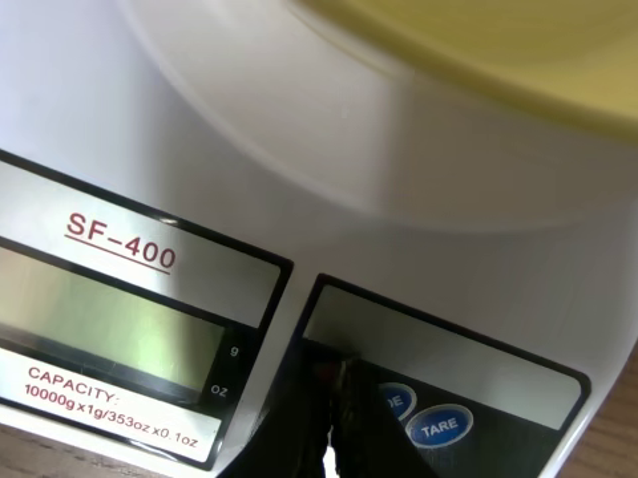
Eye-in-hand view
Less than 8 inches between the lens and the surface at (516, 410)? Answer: yes
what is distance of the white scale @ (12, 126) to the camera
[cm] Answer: Depth: 8.4 centimeters.
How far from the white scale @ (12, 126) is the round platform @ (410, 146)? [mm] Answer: ~75 millimeters
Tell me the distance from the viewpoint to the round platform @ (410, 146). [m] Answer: About 0.076 meters.
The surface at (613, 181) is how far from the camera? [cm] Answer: It's roughly 7.8 centimeters from the lens.
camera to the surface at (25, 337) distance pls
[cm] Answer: That's 9.4 centimeters.
